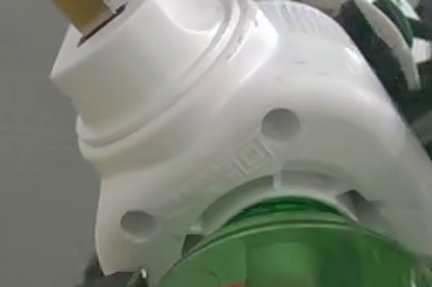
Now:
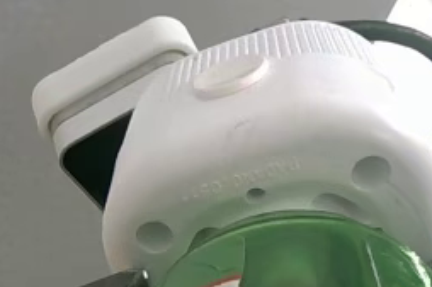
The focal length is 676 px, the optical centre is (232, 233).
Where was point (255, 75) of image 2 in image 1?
moved
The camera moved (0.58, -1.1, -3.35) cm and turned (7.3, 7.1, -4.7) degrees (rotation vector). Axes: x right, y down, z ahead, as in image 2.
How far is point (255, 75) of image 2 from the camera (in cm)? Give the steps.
Same point in image 1: it moved, so can't triangulate
Estimated depth ~ 10.3 cm
